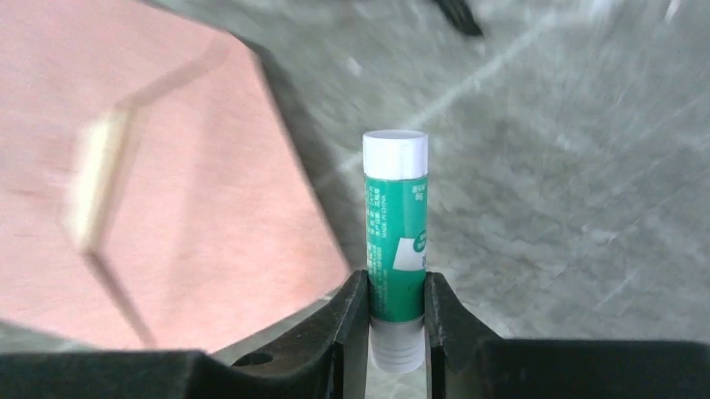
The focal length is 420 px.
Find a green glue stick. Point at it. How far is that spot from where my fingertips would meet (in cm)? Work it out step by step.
Where the fingertips would meet: at (400, 282), depth ≈ 14.9 cm
Green glue stick: at (396, 149), depth ≈ 11.5 cm
Ahead = object depth - fingertip depth = 11.5 - 14.9 = -3.4 cm
Right of the fingertips ≈ 0.0 cm
Down from the fingertips ≈ -4.1 cm
Distance = √(ahead² + right² + down²) = √((-3.4)² + 0.0² + (-4.1)²) = 5.3 cm
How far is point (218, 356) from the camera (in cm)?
21.2
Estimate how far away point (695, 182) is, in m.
0.195
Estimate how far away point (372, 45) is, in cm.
18.1
